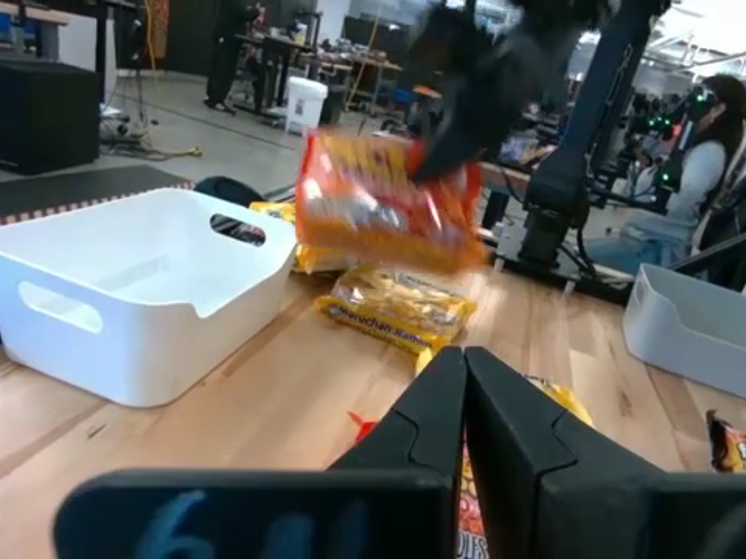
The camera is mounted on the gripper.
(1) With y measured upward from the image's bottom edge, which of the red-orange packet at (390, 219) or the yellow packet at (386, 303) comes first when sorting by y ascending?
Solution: The yellow packet.
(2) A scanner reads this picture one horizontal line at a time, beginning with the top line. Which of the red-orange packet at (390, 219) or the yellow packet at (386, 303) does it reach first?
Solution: The red-orange packet.
